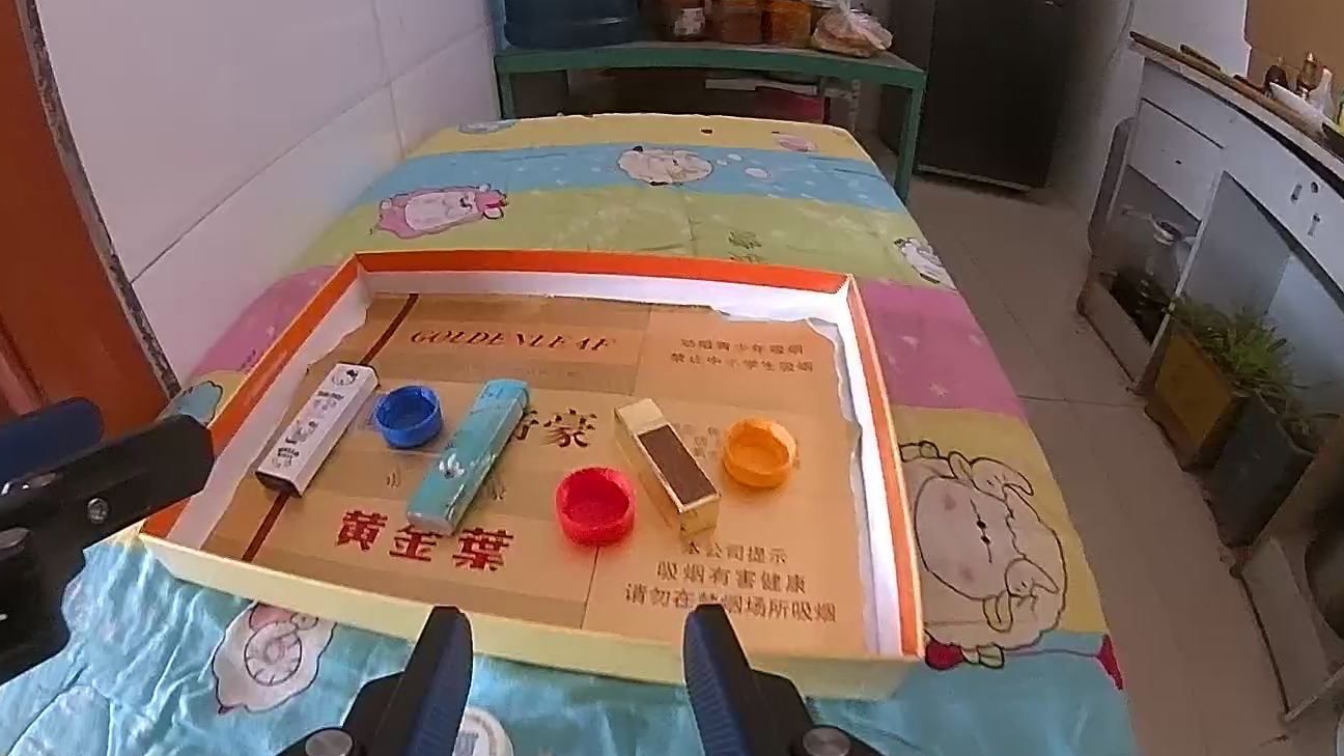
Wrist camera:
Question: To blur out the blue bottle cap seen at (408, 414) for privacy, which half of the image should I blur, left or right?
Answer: left

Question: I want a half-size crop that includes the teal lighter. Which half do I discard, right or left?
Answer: right

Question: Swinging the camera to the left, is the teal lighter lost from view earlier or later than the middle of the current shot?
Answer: later

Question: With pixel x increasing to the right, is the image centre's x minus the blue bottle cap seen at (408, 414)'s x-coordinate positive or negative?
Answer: positive

